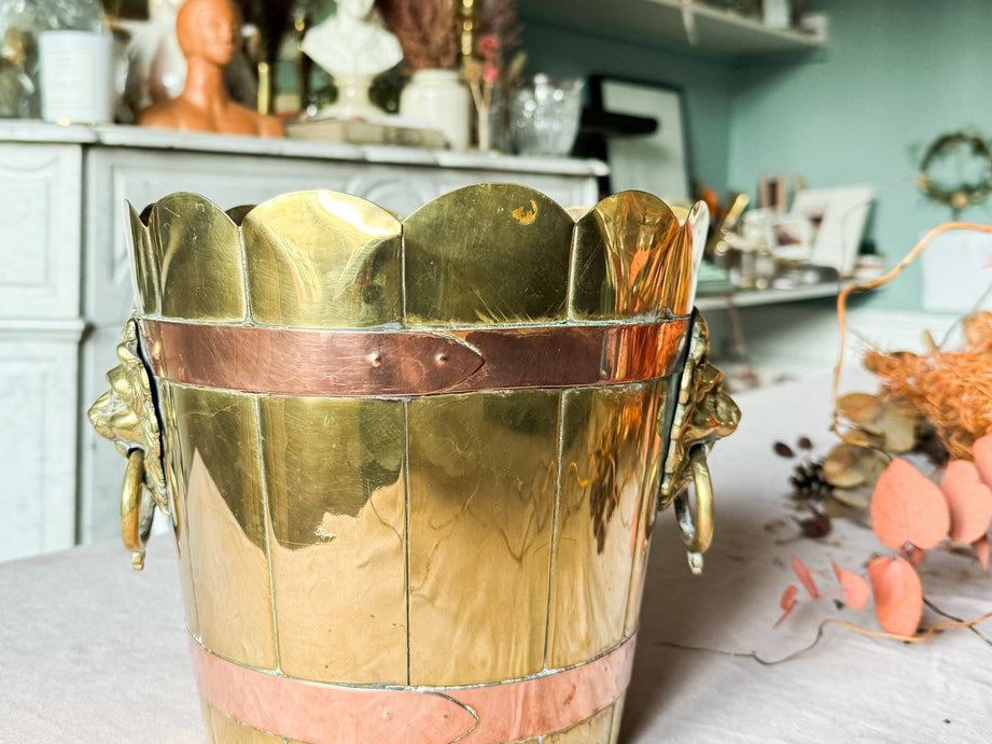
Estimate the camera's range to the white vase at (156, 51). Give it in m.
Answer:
The picture puts the white vase at (156, 51) at a depth of 2.15 m.
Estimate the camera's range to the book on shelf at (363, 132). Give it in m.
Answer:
The picture puts the book on shelf at (363, 132) at a depth of 2.21 m.
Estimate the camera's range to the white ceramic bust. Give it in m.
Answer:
The picture puts the white ceramic bust at a depth of 2.32 m.
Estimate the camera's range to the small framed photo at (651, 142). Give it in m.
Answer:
The picture puts the small framed photo at (651, 142) at a depth of 3.31 m.
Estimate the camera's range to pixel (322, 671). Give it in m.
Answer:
The picture puts pixel (322, 671) at a depth of 1.04 m.
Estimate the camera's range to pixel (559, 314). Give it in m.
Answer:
The picture puts pixel (559, 314) at a depth of 1.02 m.
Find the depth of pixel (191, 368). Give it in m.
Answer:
Seen from the camera, pixel (191, 368) lies at a depth of 1.03 m.
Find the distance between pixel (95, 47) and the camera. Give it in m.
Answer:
In this image, the depth of pixel (95, 47) is roughly 1.93 m.
